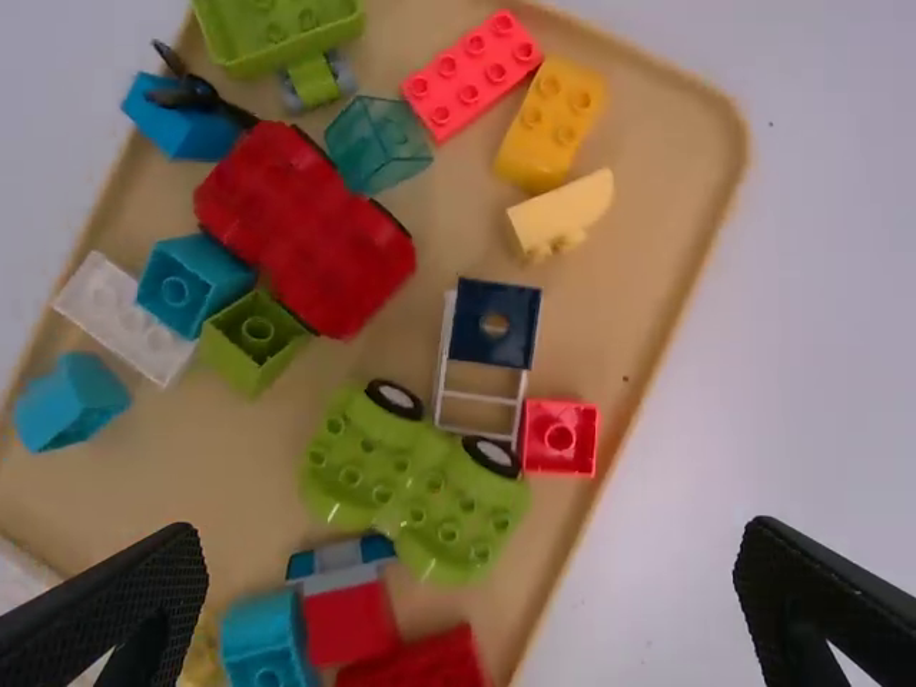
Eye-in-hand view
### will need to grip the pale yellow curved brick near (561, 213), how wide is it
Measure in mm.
About 25 mm.

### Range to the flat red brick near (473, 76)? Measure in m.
About 0.26 m.

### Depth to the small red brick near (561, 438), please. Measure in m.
About 0.24 m.

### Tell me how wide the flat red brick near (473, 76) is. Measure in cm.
About 3 cm.

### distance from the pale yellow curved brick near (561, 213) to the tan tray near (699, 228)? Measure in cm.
About 7 cm.

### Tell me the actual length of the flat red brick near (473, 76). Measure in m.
About 0.06 m.

